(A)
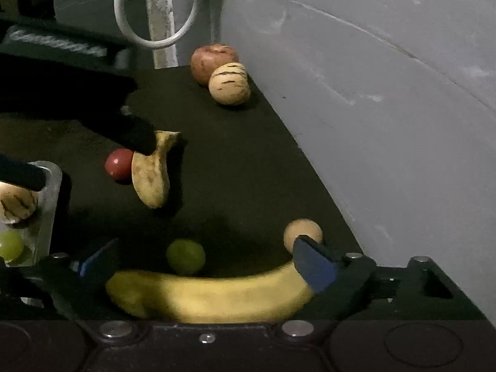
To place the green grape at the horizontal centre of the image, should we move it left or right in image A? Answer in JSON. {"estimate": "right"}
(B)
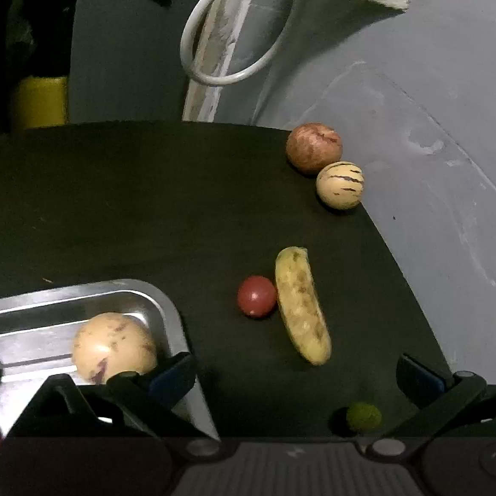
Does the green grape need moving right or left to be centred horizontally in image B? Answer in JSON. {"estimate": "left"}
